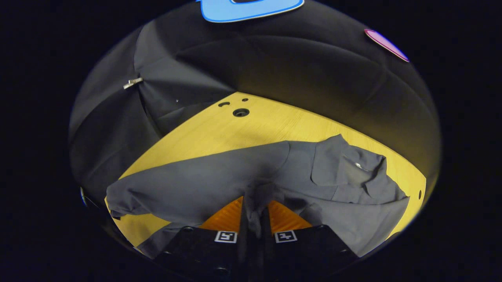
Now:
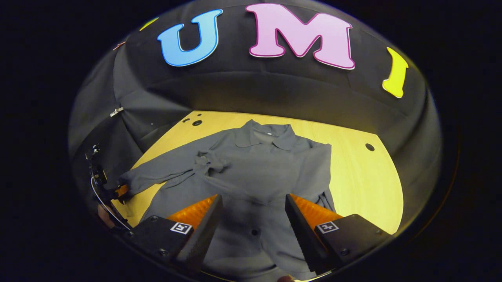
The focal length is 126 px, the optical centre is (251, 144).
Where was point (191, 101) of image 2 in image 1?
[237, 78]
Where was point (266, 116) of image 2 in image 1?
[347, 126]
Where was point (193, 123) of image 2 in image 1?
[234, 112]
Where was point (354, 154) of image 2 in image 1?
out of view
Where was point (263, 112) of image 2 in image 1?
[347, 120]
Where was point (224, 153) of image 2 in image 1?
[290, 195]
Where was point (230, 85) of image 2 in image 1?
[316, 64]
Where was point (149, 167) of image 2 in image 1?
[149, 181]
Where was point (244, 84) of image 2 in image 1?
[340, 69]
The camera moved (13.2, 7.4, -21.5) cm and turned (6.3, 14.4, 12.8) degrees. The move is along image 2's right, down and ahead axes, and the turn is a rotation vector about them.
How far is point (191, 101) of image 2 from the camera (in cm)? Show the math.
Match in image 1: (237, 78)
Lens distortion: too large to triangulate
Estimated depth ≈ 62.0 cm
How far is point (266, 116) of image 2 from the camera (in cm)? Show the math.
Match in image 1: (347, 126)
Lens distortion: too large to triangulate
Estimated depth ≈ 60.8 cm
